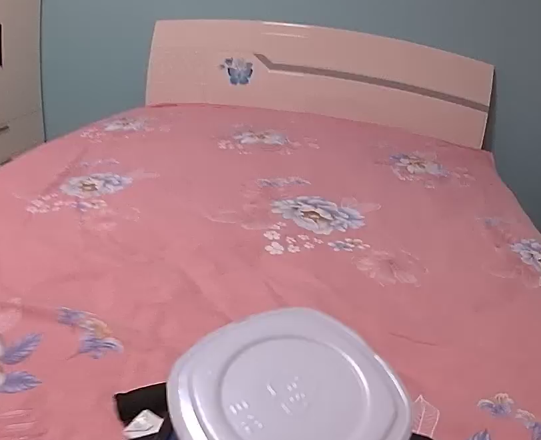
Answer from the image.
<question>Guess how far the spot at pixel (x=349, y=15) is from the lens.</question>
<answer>1865 mm</answer>
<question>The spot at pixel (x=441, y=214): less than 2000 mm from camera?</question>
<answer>yes</answer>
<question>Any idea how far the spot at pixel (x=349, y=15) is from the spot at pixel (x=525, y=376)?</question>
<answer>1867 mm</answer>
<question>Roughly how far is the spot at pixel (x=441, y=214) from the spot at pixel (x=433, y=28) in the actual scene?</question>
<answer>1245 mm</answer>
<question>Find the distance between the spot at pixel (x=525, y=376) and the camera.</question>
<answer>499 mm</answer>
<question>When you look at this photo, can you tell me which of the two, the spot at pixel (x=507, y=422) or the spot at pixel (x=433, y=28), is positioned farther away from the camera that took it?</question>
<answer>the spot at pixel (x=433, y=28)</answer>
